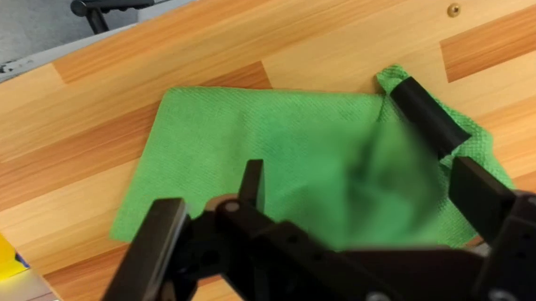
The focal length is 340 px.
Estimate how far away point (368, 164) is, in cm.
22.4
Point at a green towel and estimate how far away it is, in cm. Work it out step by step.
Pixel: (358, 180)
Endpoints: (139, 163), (492, 154)
Apparent size = √((492 − 139)² + (163 − 154)²) = 353 px
Physical size ≈ 22.4 cm
Depth = focal length × physical size ÷ apparent size = 340 × 22.4 ÷ 353 = 21.6 cm
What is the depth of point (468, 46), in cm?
22.3
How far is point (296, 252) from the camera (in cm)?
8.6
